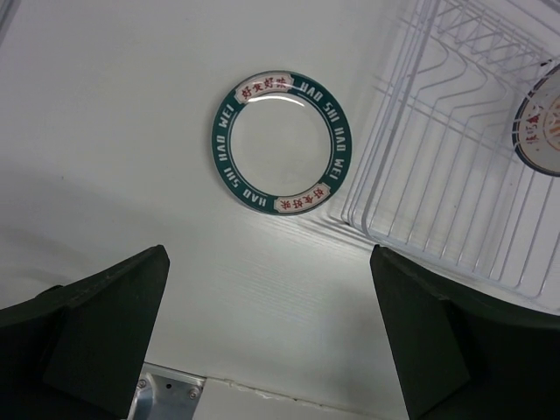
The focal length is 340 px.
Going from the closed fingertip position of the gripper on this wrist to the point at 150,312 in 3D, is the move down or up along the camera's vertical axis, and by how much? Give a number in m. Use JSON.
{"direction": "down", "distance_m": 0.020}

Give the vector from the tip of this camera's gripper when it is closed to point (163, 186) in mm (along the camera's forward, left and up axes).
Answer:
(256, 135, 46)

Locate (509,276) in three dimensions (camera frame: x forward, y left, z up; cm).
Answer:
(53.8, -35.8, -10.4)

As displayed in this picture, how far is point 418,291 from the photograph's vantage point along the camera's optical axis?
97mm

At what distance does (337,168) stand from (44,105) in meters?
0.348

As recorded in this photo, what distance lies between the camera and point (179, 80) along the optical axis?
407 mm

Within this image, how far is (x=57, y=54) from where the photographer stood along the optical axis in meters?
0.375

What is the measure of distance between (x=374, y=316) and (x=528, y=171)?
1.140 feet

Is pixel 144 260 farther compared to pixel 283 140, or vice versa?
pixel 283 140

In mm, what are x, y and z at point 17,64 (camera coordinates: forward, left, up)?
(366, 286, 157)

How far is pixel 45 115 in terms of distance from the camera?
14.69 inches

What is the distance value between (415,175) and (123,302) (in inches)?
18.20

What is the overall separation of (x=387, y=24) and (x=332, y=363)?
18.70 inches

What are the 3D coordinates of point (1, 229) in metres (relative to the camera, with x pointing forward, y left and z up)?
(0.365, 0.303, -0.021)

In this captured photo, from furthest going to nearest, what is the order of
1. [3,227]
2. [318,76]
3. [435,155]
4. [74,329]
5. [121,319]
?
[435,155] → [318,76] → [3,227] → [121,319] → [74,329]

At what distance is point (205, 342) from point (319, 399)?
17.5 cm

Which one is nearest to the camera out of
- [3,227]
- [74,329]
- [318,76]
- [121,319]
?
[74,329]

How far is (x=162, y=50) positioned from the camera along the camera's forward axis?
401mm

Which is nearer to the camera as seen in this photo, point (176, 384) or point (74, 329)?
point (74, 329)

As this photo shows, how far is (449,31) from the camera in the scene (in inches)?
19.81

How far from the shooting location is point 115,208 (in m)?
0.392

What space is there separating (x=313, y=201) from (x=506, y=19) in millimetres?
428

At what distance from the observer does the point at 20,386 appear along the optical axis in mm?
65

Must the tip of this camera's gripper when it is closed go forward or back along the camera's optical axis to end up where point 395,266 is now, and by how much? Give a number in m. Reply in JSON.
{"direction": "back", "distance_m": 0.032}

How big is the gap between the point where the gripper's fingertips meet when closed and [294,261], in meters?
0.302

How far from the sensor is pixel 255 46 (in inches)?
16.89

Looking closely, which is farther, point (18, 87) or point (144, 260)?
point (18, 87)
